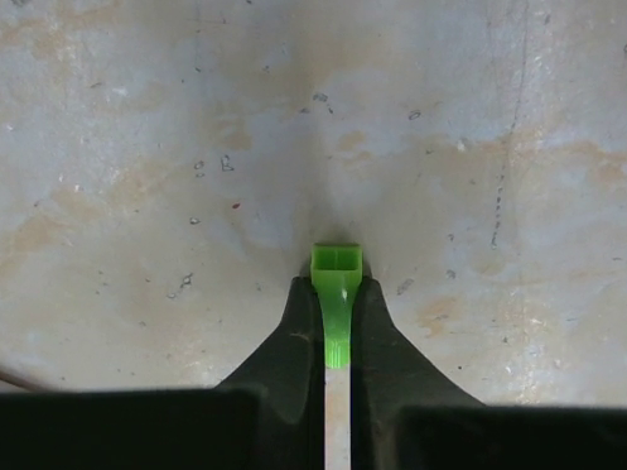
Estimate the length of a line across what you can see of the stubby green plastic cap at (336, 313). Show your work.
Real size ≈ 3.4 cm
Edges: (336, 245), (336, 368)
Apparent size = 368 − 245 = 123 px
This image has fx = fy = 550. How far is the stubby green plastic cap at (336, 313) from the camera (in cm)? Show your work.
Distance from the camera = focal length × real size ÷ apparent size = 550 × 3.4 ÷ 123 = 15.2 cm
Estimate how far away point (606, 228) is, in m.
0.143
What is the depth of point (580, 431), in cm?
3.3
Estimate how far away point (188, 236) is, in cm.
14.4
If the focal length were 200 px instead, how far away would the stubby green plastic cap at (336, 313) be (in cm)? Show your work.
Distance from the camera = focal length × real size ÷ apparent size = 200 × 3.4 ÷ 123 = 5.5 cm
